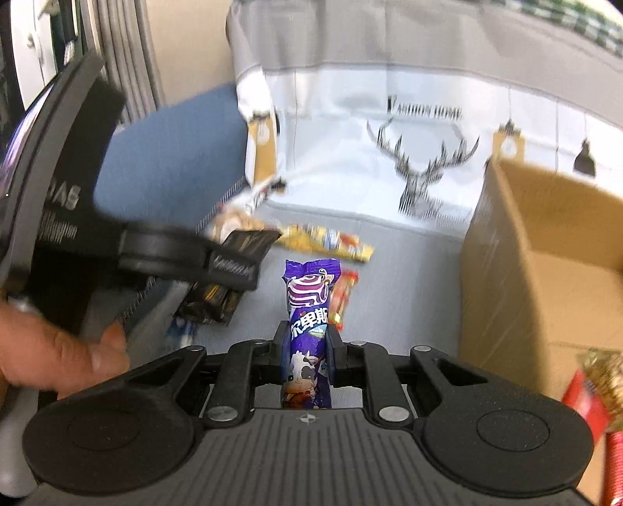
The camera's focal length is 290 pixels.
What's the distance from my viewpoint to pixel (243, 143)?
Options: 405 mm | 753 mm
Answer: 405 mm
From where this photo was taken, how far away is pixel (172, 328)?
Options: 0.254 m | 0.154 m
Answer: 0.254 m
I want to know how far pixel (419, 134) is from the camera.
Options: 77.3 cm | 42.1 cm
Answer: 42.1 cm
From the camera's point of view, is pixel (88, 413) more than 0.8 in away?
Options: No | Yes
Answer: Yes
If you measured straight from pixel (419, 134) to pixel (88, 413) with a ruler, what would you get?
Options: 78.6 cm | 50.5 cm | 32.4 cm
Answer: 50.5 cm
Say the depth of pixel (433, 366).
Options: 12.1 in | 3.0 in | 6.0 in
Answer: 3.0 in
